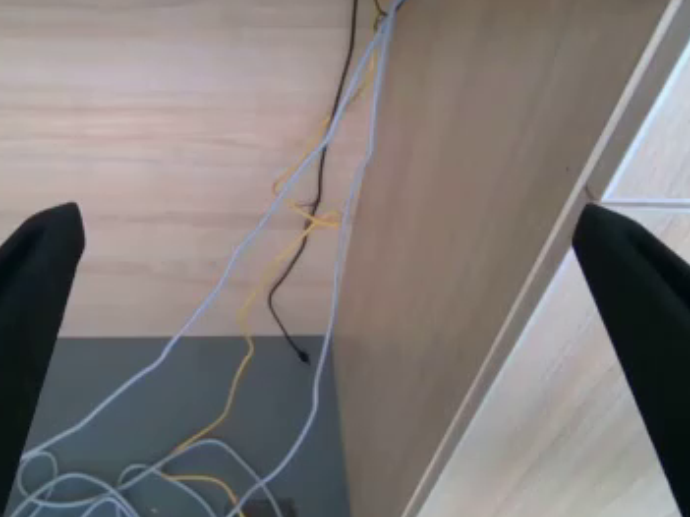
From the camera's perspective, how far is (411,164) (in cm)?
76.0

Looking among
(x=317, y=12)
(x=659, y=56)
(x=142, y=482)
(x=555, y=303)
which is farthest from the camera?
(x=142, y=482)

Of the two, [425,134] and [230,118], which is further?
[230,118]

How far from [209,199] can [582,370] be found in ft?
2.152

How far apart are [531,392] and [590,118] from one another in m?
0.260

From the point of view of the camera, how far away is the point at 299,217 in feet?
3.525

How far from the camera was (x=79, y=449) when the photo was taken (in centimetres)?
110.3

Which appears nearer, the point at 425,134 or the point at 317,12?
the point at 425,134

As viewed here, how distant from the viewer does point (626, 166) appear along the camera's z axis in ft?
1.224

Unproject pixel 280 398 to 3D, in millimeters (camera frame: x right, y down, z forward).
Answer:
(-124, 263, 1208)

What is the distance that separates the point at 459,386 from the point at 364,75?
442mm

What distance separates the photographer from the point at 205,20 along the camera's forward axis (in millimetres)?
812

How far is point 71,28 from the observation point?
798 mm

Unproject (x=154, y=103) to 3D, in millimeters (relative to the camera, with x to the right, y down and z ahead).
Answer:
(-269, -217, 889)

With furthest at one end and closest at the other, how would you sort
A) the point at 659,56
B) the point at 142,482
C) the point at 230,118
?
the point at 142,482 → the point at 230,118 → the point at 659,56

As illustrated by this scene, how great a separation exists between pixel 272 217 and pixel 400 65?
370mm

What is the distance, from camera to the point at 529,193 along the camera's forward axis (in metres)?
0.478

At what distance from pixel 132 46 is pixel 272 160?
263mm

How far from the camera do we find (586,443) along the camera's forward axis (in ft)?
2.107

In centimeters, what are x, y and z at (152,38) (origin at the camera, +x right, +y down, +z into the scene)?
(-25.1, -28.5, 81.9)

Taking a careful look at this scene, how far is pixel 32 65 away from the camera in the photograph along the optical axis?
826 millimetres

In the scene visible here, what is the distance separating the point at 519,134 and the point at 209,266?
2.467 feet
